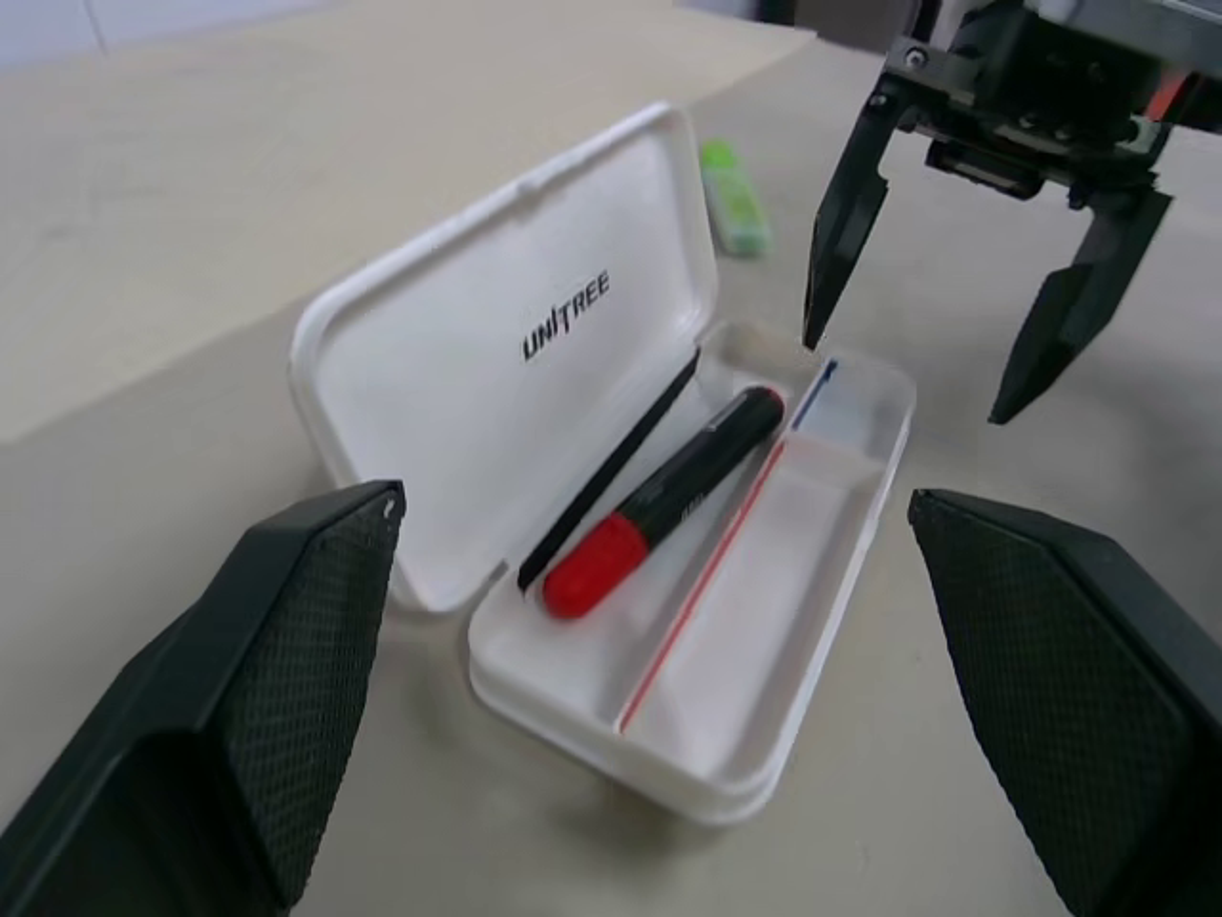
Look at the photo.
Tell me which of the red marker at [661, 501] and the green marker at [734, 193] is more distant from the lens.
The green marker.
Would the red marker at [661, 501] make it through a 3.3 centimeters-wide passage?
Yes.
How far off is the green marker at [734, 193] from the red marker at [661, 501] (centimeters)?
23 centimeters.
